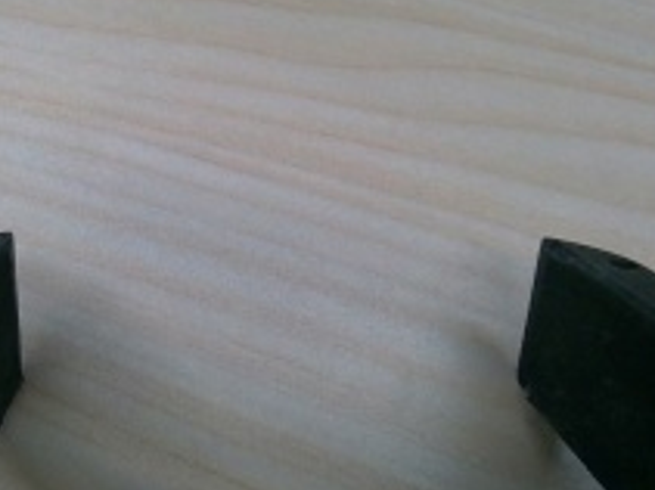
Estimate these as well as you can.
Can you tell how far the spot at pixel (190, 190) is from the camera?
11.6 cm
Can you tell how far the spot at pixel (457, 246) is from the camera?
12.0 cm
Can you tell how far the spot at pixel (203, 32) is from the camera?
13.4 cm
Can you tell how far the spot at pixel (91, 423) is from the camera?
9.5 cm
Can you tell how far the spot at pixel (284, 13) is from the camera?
14.0 cm
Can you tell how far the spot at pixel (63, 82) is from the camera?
12.3 cm
